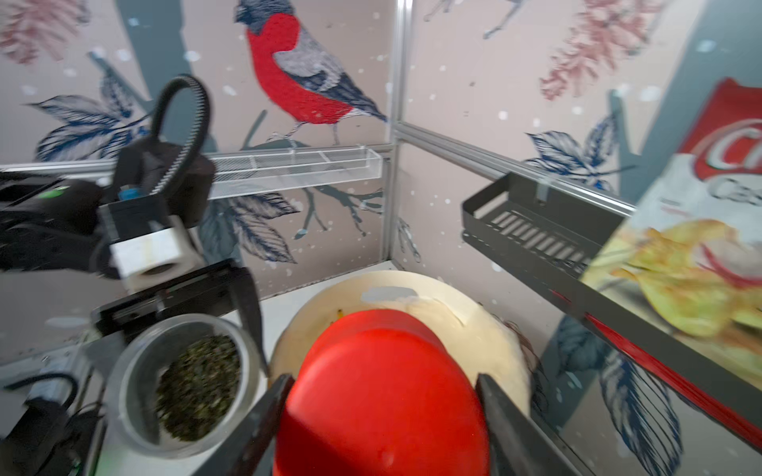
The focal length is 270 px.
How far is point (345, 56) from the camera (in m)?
0.643
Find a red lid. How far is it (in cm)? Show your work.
Location: (382, 412)
Edge pixels: (290, 393), (475, 393)
Apparent span = 475 - 290 = 185 px
Real span ≈ 5.4 cm
Distance = focal length × real span / apparent span = 270 × 5.4 / 185 = 7.9 cm
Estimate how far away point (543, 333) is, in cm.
53.0
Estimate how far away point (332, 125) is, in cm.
70.2
